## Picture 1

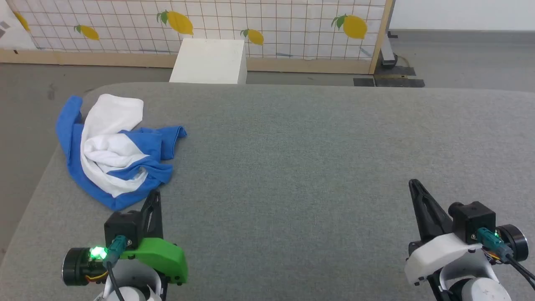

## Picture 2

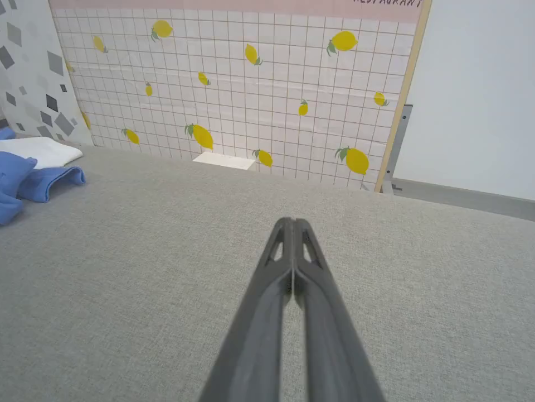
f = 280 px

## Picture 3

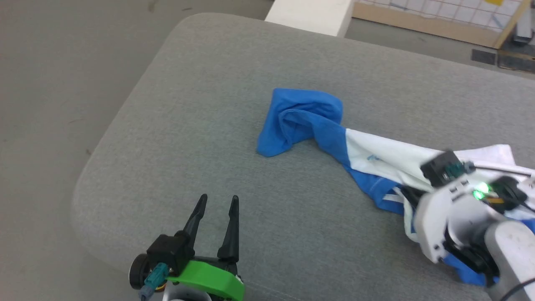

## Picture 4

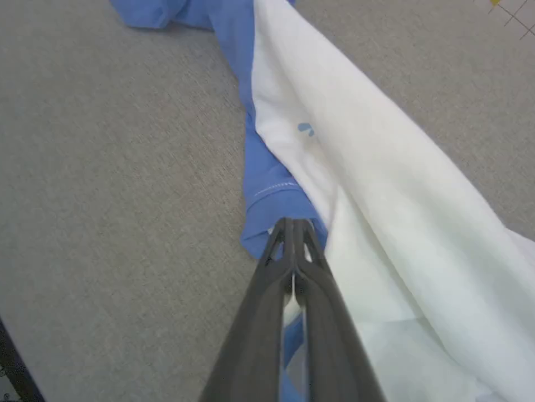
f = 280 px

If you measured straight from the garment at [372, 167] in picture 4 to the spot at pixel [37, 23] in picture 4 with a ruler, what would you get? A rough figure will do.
29 cm

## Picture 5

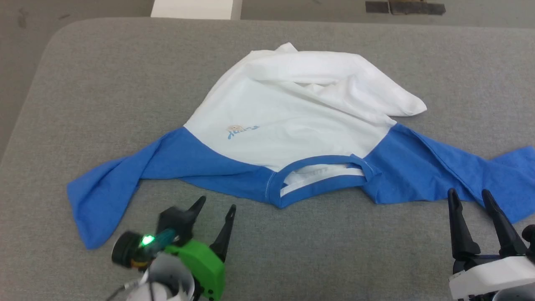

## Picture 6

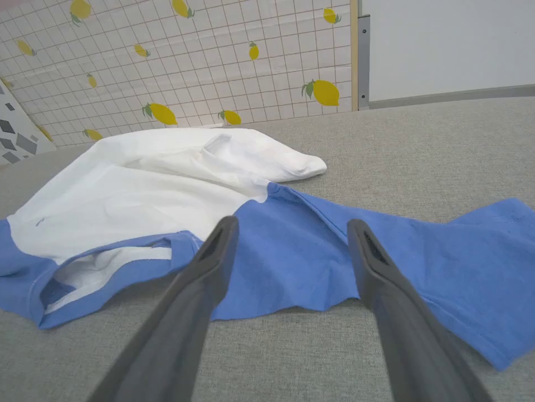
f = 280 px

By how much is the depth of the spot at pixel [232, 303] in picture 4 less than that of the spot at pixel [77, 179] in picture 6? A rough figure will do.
21 cm

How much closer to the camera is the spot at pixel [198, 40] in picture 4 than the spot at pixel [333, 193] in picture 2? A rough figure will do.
23 cm

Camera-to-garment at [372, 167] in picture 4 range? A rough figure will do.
12 cm

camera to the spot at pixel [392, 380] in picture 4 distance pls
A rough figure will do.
13 cm

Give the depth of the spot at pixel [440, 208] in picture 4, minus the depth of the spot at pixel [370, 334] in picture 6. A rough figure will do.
-6 cm

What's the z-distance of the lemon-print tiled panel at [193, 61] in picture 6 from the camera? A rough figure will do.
88 cm

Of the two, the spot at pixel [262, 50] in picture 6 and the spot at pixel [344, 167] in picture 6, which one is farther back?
The spot at pixel [262, 50] in picture 6

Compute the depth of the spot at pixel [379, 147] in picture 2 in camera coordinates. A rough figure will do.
89 cm

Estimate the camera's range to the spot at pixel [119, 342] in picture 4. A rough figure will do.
16 cm

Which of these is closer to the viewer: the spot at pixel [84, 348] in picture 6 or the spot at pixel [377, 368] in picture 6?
The spot at pixel [377, 368] in picture 6

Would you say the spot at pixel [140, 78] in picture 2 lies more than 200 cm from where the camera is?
No

